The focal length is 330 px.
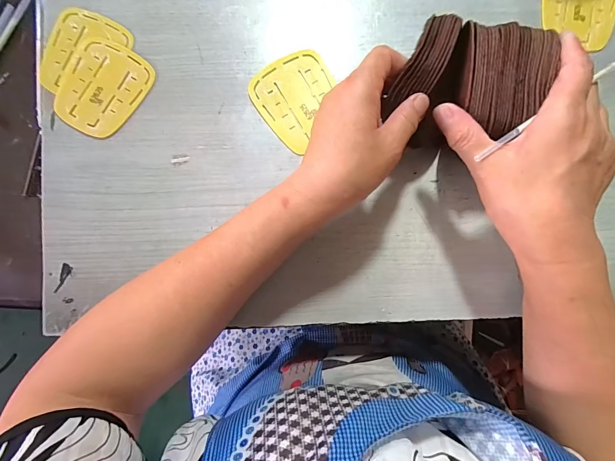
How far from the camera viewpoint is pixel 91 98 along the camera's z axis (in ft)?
0.963

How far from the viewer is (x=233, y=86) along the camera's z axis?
0.301 meters

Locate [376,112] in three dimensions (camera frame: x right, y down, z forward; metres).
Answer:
(0.047, -0.080, 0.222)

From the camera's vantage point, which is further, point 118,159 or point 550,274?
point 118,159

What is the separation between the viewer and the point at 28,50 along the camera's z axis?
0.300 metres

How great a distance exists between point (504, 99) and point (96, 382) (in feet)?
1.106

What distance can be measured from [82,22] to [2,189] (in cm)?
16.5

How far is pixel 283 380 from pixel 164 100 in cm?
29.0

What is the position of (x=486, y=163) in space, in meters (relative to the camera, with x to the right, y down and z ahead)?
(0.125, -0.047, 0.230)

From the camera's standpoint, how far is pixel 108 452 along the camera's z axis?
0.192m

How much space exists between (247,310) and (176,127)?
0.177 m

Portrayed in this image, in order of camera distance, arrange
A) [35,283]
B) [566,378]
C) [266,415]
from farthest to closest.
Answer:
1. [35,283]
2. [566,378]
3. [266,415]

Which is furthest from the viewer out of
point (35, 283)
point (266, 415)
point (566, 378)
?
point (35, 283)

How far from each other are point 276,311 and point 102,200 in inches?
7.15

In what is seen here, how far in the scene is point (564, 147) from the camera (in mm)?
205

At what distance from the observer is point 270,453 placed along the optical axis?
188 millimetres

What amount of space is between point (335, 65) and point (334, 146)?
134 millimetres

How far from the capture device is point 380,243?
298mm

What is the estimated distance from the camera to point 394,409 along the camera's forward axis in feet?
0.745

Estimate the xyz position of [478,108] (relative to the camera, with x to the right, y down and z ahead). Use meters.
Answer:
(0.125, -0.088, 0.239)

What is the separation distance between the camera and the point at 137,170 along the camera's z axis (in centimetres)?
29.5

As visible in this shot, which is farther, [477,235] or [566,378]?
[477,235]
